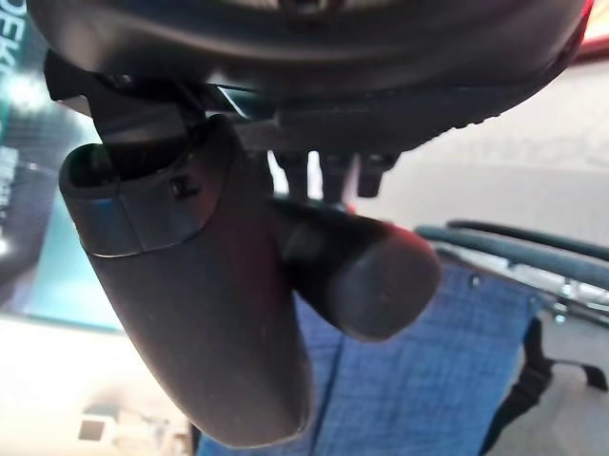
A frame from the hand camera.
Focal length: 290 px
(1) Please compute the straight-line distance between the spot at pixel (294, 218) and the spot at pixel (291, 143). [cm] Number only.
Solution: 2.5
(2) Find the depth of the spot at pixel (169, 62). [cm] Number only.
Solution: 4.7
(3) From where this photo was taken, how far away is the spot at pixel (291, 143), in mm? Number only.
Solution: 79
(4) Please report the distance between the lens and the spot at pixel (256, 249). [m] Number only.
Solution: 0.068
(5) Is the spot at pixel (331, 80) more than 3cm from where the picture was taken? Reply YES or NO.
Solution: YES
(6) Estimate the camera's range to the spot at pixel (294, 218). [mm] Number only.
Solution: 94
